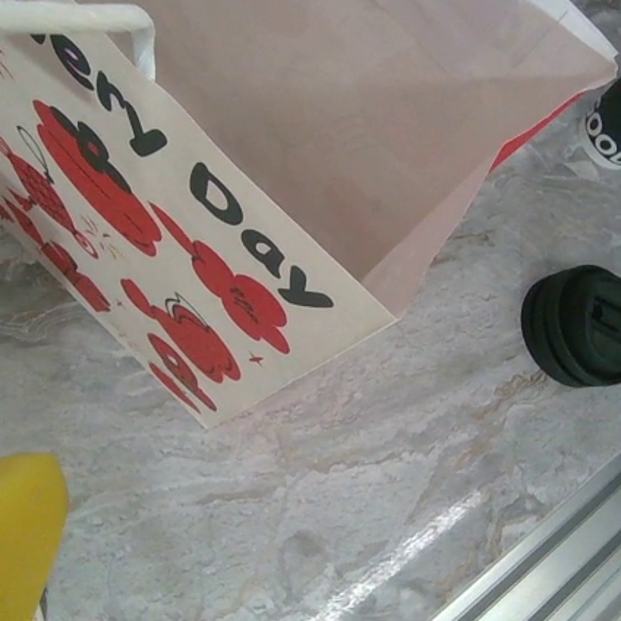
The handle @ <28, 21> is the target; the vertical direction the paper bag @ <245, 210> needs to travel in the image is up.
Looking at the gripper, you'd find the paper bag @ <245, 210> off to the left in this shot.
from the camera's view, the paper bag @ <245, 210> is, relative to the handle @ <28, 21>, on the right.
